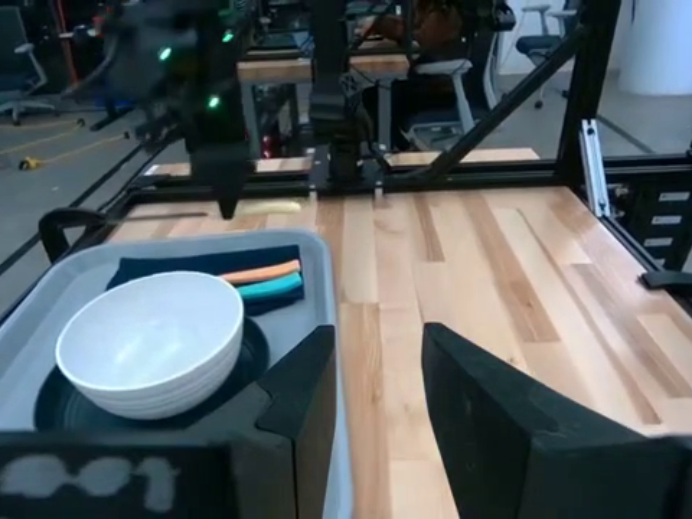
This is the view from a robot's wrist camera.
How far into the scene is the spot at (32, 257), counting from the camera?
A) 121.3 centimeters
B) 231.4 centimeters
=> B
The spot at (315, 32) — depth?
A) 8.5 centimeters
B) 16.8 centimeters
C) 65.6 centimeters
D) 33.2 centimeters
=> C
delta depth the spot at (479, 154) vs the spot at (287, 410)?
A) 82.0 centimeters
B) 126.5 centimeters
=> A
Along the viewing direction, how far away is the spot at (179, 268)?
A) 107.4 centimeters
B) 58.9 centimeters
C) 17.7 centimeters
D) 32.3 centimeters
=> B
